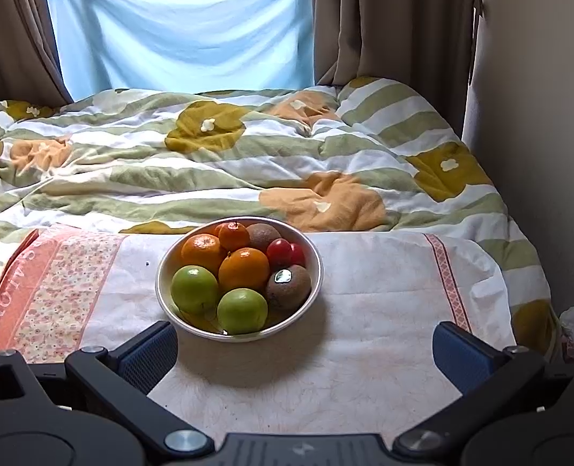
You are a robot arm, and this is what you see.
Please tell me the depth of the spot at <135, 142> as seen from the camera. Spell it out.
one hundred fourteen centimetres
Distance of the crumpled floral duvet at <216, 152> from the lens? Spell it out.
one hundred six centimetres
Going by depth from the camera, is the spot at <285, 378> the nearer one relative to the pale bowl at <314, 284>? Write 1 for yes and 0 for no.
1
